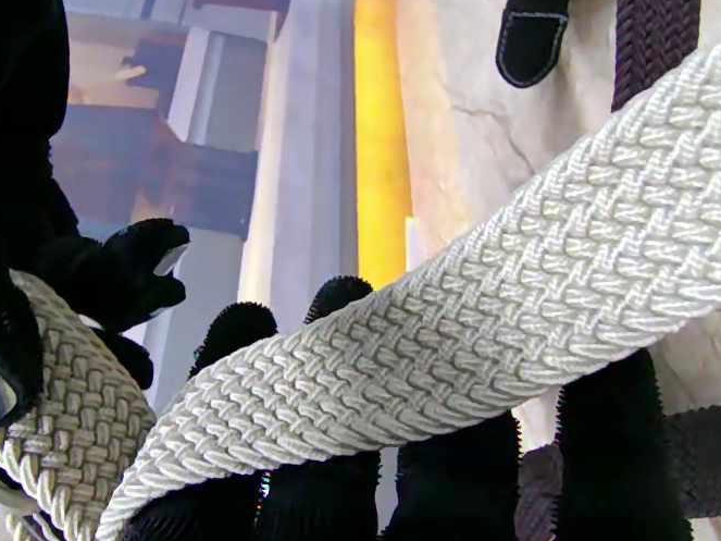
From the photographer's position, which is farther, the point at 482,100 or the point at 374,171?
the point at 374,171

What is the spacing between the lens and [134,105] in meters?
0.635

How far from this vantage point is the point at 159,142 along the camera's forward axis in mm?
614

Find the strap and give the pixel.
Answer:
(598, 216)

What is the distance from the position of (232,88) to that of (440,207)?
12.06 inches

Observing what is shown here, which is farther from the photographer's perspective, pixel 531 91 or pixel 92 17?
pixel 92 17

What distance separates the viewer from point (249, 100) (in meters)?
0.683

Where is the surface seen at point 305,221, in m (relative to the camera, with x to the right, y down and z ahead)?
(-0.058, -0.050, 0.607)

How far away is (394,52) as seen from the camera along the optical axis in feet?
2.582

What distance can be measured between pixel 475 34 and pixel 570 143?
0.203 meters

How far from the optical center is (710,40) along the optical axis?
0.209m

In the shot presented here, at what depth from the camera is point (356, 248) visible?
60.7 cm

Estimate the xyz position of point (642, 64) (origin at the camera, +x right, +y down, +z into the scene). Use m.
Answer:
(0.093, -0.069, 0.208)

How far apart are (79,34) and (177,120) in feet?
0.602

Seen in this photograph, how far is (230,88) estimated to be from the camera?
27.04 inches

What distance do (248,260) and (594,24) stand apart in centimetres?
36.3

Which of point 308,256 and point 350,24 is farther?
point 350,24

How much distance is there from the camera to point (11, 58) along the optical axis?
143 mm
